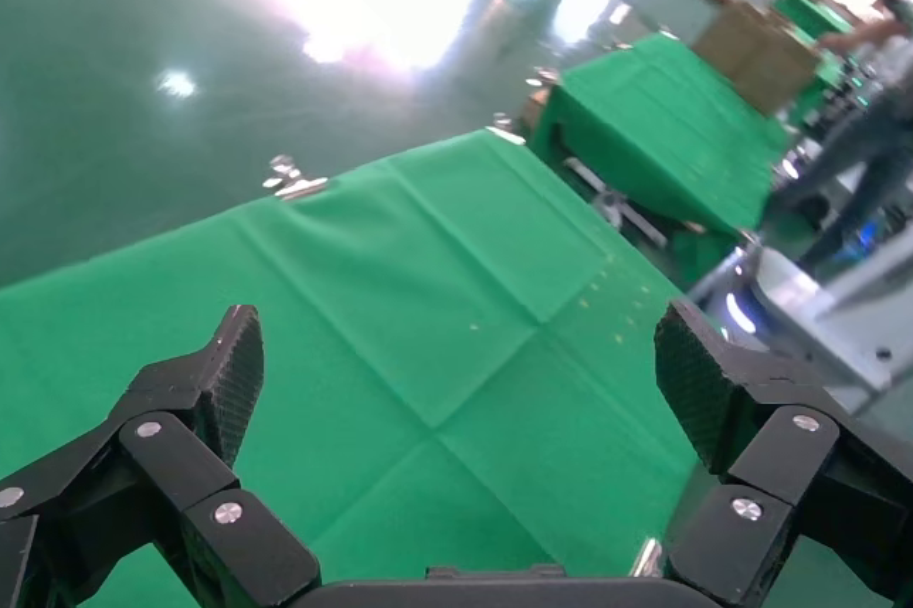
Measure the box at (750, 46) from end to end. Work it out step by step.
Real size ≈ 39.1 cm
Edge pixels: (718, 16), (798, 92)
Size in pixels = sqrt((798 - 718)^2 + (92 - 16)^2) = 110 px
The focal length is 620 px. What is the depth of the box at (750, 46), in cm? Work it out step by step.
Depth = focal length * real size / size in pixels = 620 * 39.1 / 110 = 220.4 cm
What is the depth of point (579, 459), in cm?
72.2
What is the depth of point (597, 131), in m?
1.49
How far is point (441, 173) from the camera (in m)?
0.94
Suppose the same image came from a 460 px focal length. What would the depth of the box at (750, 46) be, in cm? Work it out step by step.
Depth = focal length * real size / size in pixels = 460 * 39.1 / 110 = 163.5 cm
